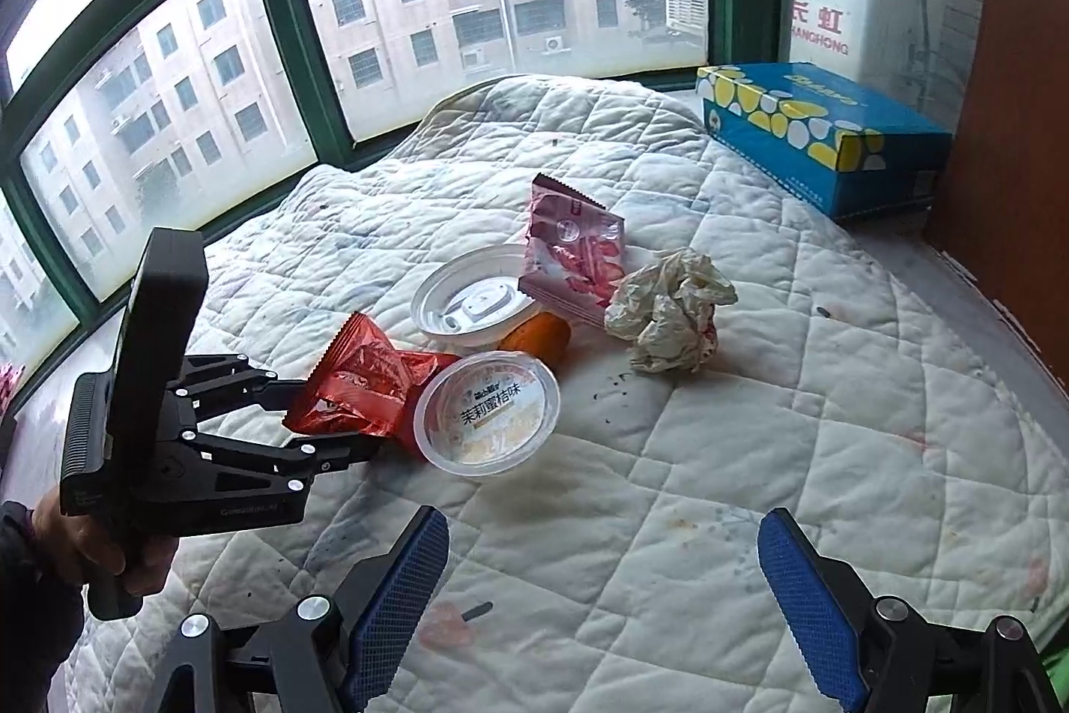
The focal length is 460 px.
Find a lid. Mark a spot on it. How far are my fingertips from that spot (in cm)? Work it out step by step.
Where the fingertips would meet: pixel (607, 517), depth ≈ 12.9 cm
Lid: pixel (492, 408), depth ≈ 21.8 cm
Ahead = object depth - fingertip depth = 21.8 - 12.9 = 8.9 cm
Right of the fingertips ≈ -5.4 cm
Down from the fingertips ≈ -2.8 cm
Total distance = sqrt(ahead^2 + right^2 + down^2) = sqrt(8.9^2 + (-5.4)^2 + (-2.8)^2) = 10.8 cm
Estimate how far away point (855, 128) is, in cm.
26.7
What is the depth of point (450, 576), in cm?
19.0
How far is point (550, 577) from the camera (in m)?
0.19
